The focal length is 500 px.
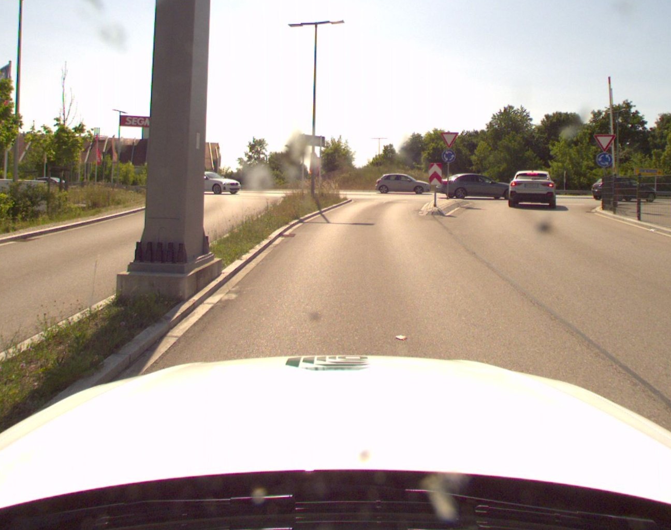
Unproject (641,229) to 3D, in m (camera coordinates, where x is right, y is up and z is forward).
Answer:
(7.53, 0.92, 12.70)

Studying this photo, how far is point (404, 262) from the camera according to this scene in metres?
8.16

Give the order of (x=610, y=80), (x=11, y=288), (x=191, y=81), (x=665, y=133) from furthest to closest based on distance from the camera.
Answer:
(x=665, y=133) > (x=610, y=80) > (x=11, y=288) > (x=191, y=81)

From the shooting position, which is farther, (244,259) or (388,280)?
(244,259)

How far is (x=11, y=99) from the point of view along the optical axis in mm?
14475

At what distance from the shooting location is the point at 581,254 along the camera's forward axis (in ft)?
29.7

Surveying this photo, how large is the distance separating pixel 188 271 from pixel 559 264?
223 inches

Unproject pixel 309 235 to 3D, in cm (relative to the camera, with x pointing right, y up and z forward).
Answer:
(-61, 69, 1145)

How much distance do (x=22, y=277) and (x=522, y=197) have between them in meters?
18.3

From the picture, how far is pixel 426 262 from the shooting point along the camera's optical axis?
8204mm

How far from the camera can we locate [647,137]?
7091 cm

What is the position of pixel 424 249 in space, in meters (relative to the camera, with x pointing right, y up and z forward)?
(1.62, 0.31, 9.41)

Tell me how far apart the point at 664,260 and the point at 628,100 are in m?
81.0

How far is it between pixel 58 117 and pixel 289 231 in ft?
39.5

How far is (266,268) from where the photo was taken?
774cm

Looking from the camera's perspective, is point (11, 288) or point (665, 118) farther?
point (665, 118)

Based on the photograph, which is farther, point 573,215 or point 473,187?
point 473,187

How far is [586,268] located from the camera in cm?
771

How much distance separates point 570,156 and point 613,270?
60.3m

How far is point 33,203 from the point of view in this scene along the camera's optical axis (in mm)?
15921

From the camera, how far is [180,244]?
19.8 ft

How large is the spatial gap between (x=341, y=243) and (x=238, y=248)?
255 cm

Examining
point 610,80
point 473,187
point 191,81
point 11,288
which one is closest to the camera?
point 191,81
